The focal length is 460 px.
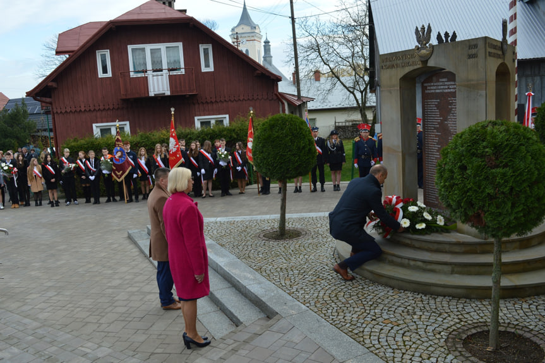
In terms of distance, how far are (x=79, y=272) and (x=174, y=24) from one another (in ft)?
56.4

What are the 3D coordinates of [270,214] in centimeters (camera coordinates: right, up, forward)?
(-5, -90, 1280)

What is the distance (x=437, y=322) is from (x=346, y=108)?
47887 millimetres

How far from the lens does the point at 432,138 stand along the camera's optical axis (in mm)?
8156

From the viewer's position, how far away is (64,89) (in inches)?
917

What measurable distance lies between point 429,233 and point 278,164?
11.8 ft

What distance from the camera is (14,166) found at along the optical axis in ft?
57.6

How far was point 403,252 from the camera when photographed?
681 cm

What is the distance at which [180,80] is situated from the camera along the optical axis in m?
23.3

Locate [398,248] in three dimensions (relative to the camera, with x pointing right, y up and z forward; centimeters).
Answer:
(191, -102, 702)

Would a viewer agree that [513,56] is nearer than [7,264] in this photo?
Yes

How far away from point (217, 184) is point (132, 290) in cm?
1106

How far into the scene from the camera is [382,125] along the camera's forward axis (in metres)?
8.35

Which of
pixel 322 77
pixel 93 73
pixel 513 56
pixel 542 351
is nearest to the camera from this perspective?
pixel 542 351

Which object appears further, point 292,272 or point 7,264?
point 7,264

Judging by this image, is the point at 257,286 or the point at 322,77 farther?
the point at 322,77

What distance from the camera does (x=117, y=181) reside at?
17.9 m

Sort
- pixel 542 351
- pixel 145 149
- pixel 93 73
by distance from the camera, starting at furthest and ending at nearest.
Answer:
pixel 93 73 → pixel 145 149 → pixel 542 351

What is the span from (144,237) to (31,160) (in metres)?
9.07

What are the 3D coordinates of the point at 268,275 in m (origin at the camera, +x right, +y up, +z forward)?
(-0.07, -1.52, 7.46)

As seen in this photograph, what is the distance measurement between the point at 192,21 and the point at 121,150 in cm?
892

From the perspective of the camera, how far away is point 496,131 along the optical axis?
173 inches

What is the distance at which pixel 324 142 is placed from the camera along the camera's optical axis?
16594 mm
